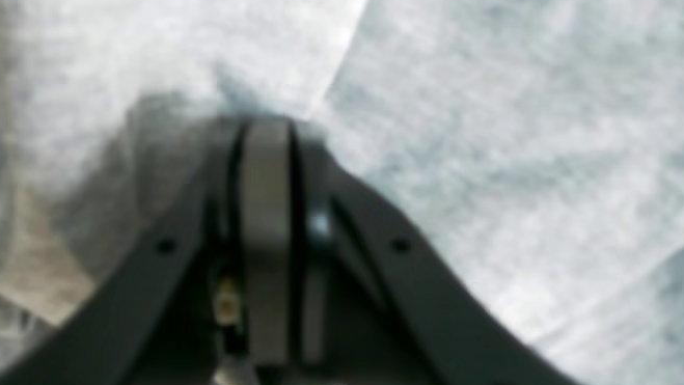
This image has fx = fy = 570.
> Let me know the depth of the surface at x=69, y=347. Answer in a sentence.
Judging by eye, the surface at x=69, y=347 is 6.3 centimetres from the camera.
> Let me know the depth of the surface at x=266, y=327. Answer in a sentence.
Judging by eye, the surface at x=266, y=327 is 9.3 centimetres from the camera.
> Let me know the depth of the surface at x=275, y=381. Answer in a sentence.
Judging by eye, the surface at x=275, y=381 is 10.2 centimetres from the camera.
